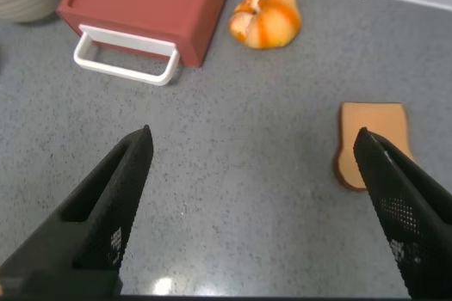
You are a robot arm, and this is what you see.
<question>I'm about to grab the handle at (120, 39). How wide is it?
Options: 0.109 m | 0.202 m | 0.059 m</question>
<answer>0.059 m</answer>
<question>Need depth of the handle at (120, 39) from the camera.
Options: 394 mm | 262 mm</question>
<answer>394 mm</answer>
